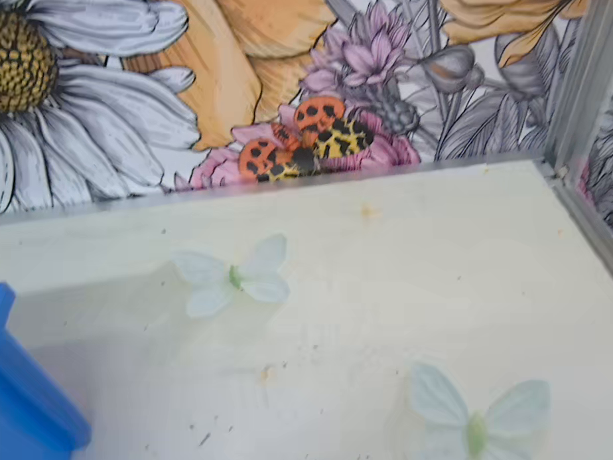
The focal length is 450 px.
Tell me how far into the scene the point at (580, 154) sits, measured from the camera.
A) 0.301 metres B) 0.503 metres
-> B) 0.503 metres
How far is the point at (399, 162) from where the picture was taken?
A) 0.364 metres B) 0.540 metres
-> B) 0.540 metres
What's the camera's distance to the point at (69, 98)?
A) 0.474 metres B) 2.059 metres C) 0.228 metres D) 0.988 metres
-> A) 0.474 metres
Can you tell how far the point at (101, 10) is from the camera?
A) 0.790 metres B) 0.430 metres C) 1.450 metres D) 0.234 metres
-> B) 0.430 metres
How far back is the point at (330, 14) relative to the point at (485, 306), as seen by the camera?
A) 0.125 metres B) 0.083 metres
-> B) 0.083 metres
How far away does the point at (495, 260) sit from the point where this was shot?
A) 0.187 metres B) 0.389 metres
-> B) 0.389 metres
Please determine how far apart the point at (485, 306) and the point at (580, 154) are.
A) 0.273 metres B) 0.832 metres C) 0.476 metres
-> A) 0.273 metres
